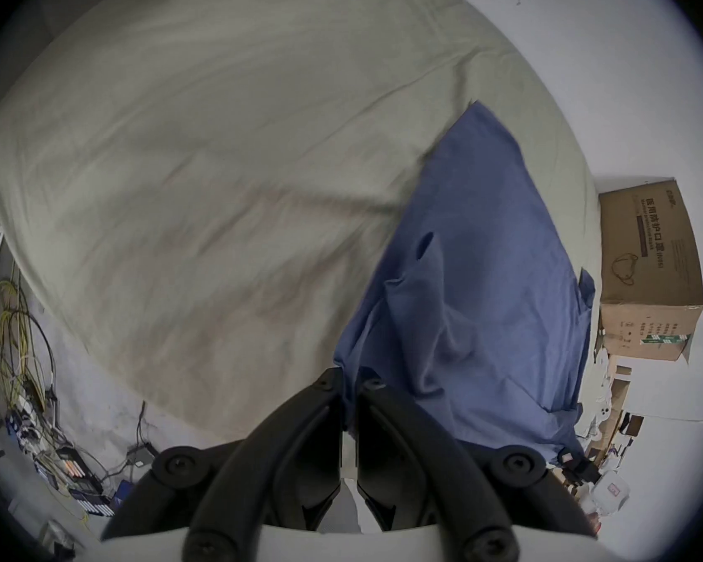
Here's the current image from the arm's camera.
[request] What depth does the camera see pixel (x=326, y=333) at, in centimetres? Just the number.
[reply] 14.5
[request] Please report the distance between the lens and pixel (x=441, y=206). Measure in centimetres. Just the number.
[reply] 18.1
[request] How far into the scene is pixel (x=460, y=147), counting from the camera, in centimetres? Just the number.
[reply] 19.6
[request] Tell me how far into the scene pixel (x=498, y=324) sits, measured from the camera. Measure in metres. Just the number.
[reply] 0.196
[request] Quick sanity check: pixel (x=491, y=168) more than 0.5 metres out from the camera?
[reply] No.
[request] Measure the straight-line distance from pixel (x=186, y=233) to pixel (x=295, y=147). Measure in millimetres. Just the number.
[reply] 89
